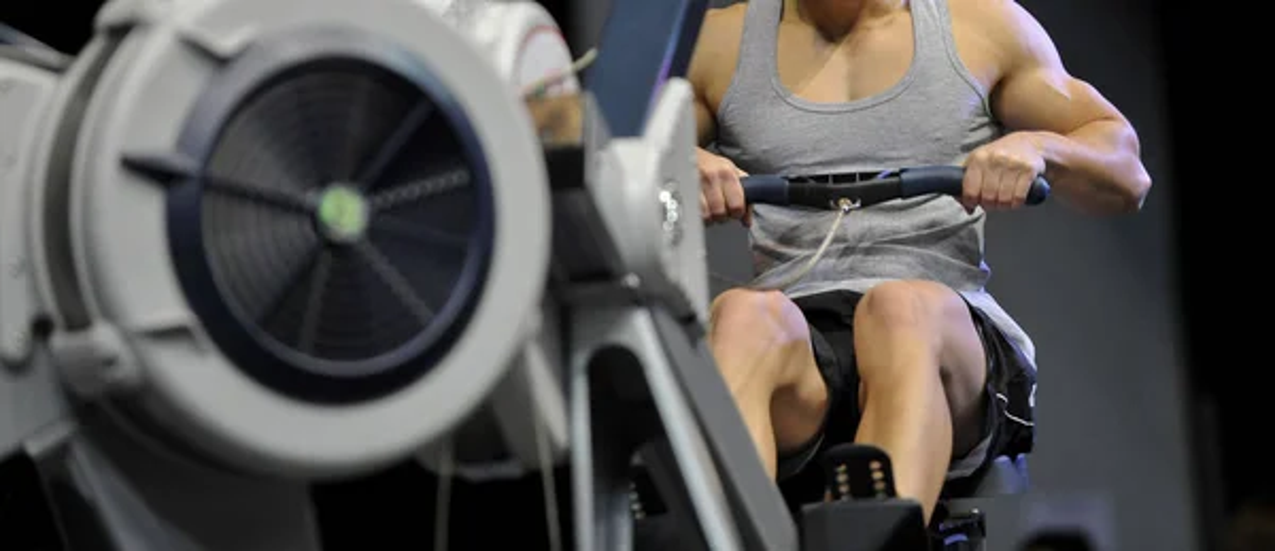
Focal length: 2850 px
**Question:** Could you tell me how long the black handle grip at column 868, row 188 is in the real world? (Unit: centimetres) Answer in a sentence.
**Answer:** Based on the photo, the length of the black handle grip at column 868, row 188 is estimated at 44 cm.

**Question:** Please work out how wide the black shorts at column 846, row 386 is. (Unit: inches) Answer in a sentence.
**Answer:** Width-wise, the black shorts at column 846, row 386 comes in at 14 in.

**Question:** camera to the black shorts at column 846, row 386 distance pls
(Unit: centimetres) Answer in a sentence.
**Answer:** Seen from the camera, the black shorts at column 846, row 386 lies at a depth of 427 cm.

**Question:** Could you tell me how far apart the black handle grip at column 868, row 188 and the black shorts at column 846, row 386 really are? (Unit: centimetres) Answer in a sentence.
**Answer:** The estimated distance from the black shorts at column 846, row 386 to the black handle grip at column 868, row 188 is 32 cm.

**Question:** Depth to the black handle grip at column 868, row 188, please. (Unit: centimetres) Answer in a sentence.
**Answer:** The camera sees the black handle grip at column 868, row 188 at a depth of 414 cm.

